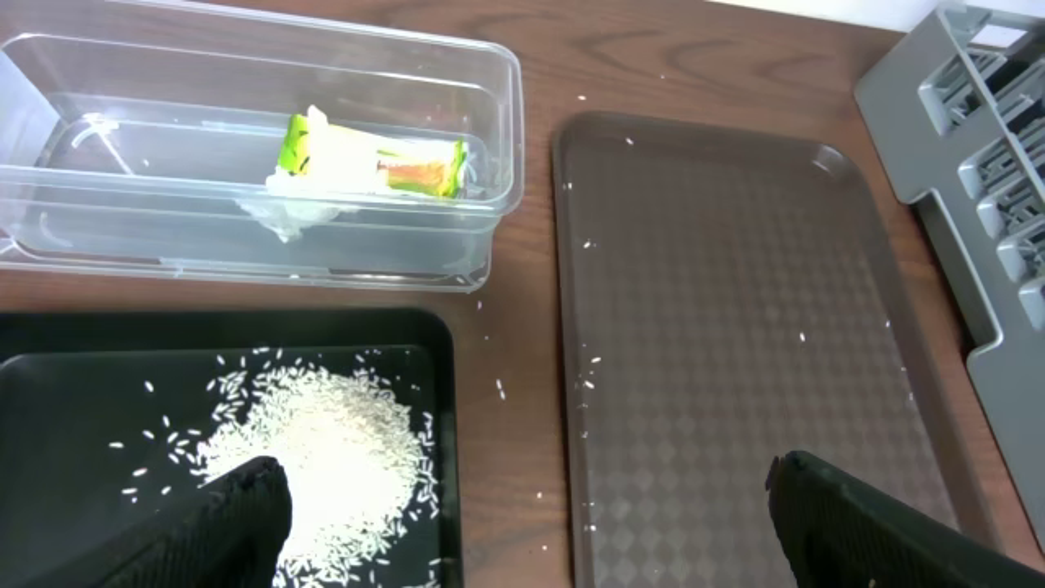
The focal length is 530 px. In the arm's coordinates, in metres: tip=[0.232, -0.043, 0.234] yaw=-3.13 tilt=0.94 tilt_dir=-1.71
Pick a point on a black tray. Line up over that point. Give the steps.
Black tray: at (82, 360)
Spot straight below the gripper: (436, 538)
Gap right in the image: about -0.218 m
Gap up in the image: about 0.093 m
Image right, in the arm's axes = (cos(yaw), sin(yaw)) = (cos(-3.13), sin(-3.13)) = (-1.000, -0.012)
Image up, in the arm's axes = (-sin(yaw), cos(yaw)) = (0.012, -1.000)
Move = gap right * image right + gap up * image up = -0.218 * (-1.000, -0.012) + 0.093 * (0.012, -1.000) = (0.219, -0.090) m
Target = tip + move = (0.232, -0.043) + (0.219, -0.090) = (0.451, -0.133) m
Length of the move = sqrt(0.219^2 + (-0.090)^2) = 0.237 m
Lined up to begin with (within 0.02 m)? 0.237 >= 0.02, so no
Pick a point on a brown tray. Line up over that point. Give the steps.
Brown tray: at (745, 353)
Spot straight below the gripper: (436, 538)
Gap right in the image: about 0.220 m
Gap up in the image: about 0.129 m
Image right, in the arm's axes = (cos(yaw), sin(yaw)) = (cos(-3.13), sin(-3.13)) = (-1.000, -0.012)
Image up, in the arm's axes = (-sin(yaw), cos(yaw)) = (0.012, -1.000)
Move = gap right * image right + gap up * image up = 0.220 * (-1.000, -0.012) + 0.129 * (0.012, -1.000) = (-0.218, -0.132) m
Target = tip + move = (0.232, -0.043) + (-0.218, -0.132) = (0.014, -0.175) m
Length of the move = sqrt((-0.218)^2 + (-0.132)^2) = 0.255 m
Lined up to begin with (within 0.02 m)? 0.255 >= 0.02, so no
